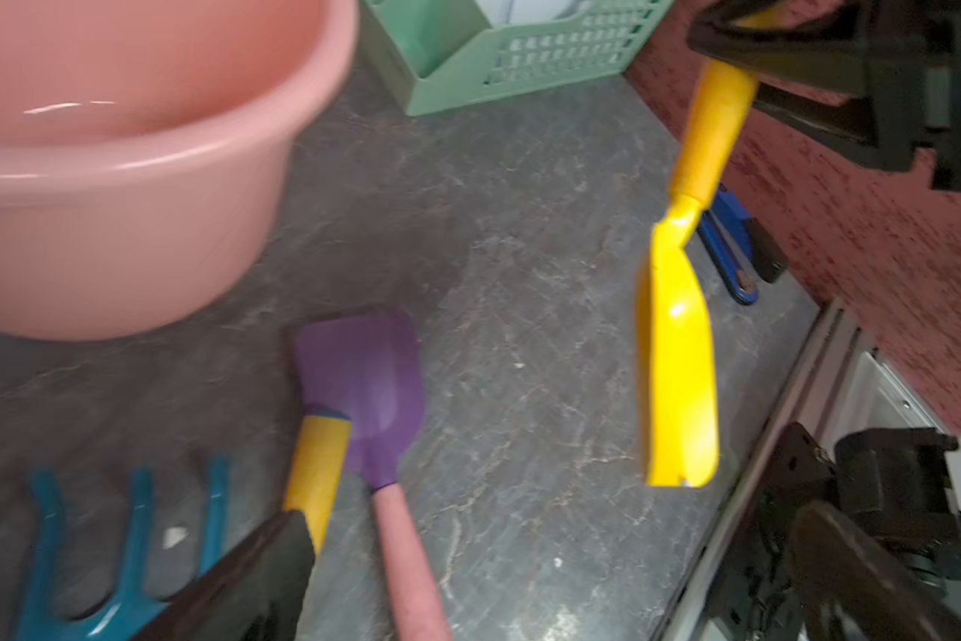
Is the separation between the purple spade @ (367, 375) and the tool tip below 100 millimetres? no
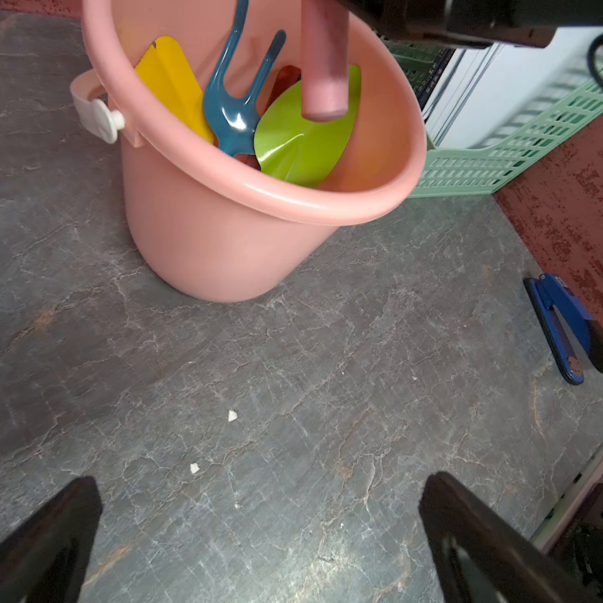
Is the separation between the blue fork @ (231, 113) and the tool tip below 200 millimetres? no
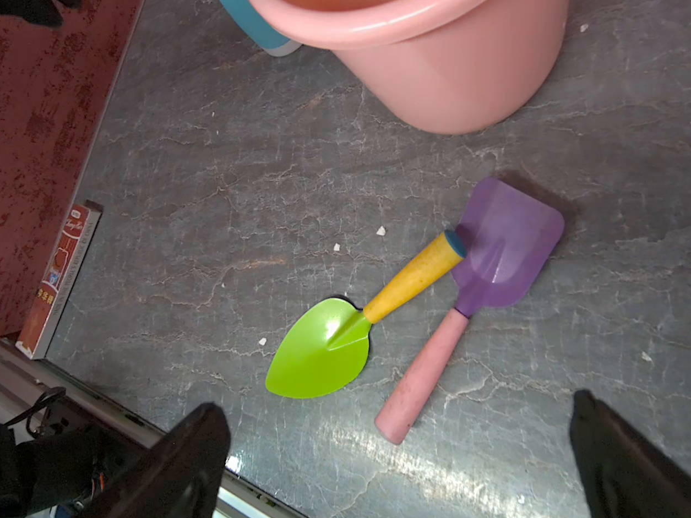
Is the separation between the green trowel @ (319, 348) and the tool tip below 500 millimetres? yes
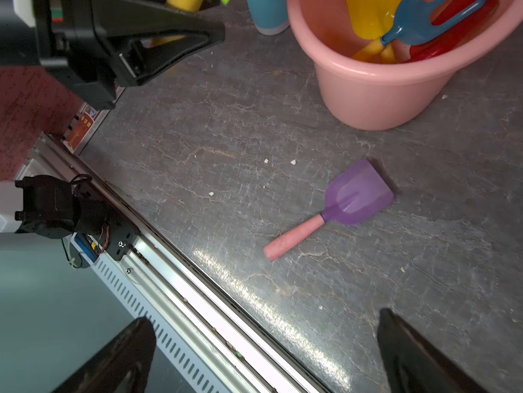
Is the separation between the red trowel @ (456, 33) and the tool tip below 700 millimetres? yes
